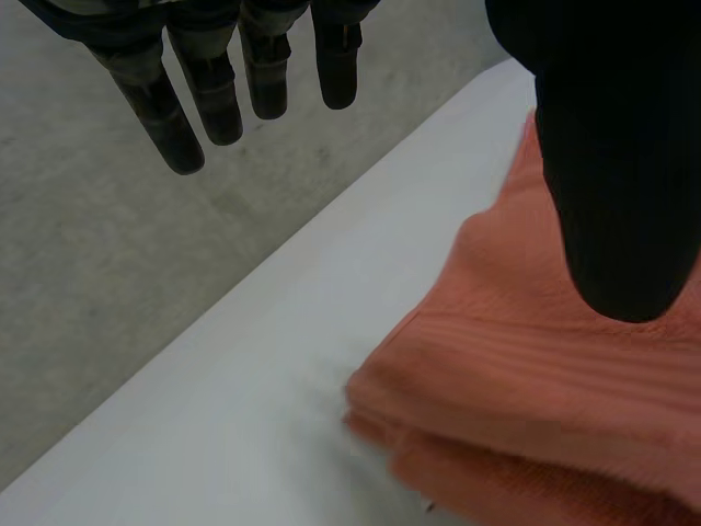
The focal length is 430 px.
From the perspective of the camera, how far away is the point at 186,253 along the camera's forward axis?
0.627 meters

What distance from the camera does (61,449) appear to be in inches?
20.66

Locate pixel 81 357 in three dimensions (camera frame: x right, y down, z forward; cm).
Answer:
(-35.8, 12.1, 56.6)

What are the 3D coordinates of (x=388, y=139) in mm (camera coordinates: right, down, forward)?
(68, -236, 798)

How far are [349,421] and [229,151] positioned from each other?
0.500 metres

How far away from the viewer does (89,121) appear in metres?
0.551

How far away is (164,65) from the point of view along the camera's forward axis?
0.592 m

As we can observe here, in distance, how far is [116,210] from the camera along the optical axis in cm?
57.5

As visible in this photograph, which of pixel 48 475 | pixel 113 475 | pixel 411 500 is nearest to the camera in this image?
pixel 411 500

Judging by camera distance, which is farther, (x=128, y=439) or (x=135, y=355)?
(x=135, y=355)

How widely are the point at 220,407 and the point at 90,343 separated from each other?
11.83 inches

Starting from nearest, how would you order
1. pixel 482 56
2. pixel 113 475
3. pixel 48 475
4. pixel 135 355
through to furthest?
pixel 113 475
pixel 48 475
pixel 135 355
pixel 482 56

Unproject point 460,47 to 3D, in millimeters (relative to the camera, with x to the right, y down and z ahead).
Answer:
(223, -449, 875)

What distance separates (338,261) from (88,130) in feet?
1.218

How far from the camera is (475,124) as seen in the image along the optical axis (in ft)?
2.065

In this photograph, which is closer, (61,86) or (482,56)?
(61,86)

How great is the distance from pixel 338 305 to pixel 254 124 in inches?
15.26

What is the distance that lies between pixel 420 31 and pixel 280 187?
42.5 cm

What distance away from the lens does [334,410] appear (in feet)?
0.953

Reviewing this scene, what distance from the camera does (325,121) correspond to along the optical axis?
729 millimetres

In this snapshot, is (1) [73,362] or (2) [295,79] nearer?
(1) [73,362]

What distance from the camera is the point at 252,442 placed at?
31.2cm

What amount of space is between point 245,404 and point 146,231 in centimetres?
35.0
